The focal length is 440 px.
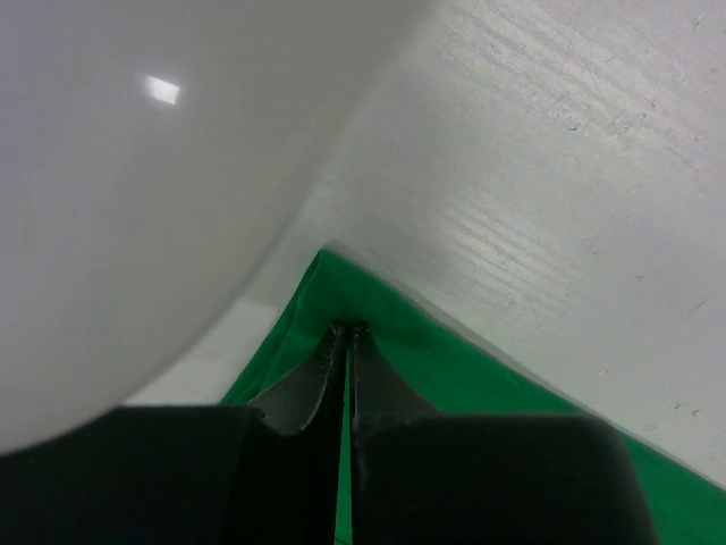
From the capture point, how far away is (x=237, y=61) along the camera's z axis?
0.112 metres

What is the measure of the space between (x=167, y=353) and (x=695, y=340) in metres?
0.188

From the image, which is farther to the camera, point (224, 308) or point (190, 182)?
point (224, 308)

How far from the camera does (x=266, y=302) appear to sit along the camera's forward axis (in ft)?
0.495

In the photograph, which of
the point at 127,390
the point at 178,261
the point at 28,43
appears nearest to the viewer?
the point at 28,43

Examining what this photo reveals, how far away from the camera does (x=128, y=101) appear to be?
0.119m

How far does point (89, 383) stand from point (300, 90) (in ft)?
0.485

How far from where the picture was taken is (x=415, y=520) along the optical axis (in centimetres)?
3.7

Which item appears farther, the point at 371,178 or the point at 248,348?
the point at 248,348

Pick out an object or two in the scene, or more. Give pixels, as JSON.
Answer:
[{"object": "cloth", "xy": [374, 341]}]

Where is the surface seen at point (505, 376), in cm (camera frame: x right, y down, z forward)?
(4.9, 3.7, 16.1)

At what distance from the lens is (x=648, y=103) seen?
0.363 feet

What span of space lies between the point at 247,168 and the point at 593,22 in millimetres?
95

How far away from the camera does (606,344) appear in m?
0.151

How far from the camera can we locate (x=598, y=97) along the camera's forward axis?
111mm

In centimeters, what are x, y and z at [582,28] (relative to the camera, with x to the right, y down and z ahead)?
(5.0, -5.8, 10.3)

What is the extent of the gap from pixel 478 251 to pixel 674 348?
0.080m

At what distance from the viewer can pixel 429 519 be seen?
0.121 ft
